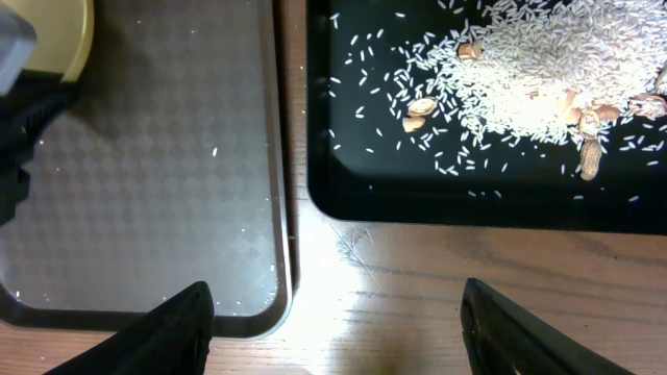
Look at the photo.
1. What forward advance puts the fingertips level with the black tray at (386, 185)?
161 mm.
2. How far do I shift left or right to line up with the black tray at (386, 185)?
Right: 41 mm.
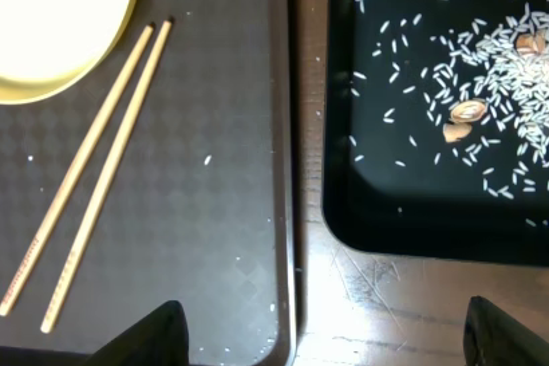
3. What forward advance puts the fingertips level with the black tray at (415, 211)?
156 mm.
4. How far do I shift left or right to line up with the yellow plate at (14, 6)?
Left: 194 mm.
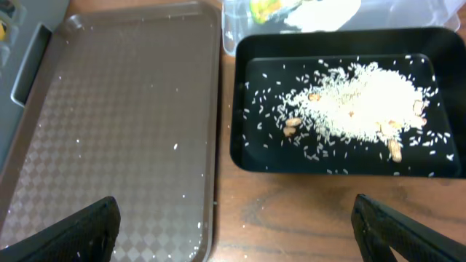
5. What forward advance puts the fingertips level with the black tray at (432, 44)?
244 mm.
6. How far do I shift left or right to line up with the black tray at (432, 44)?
Right: 254 mm.
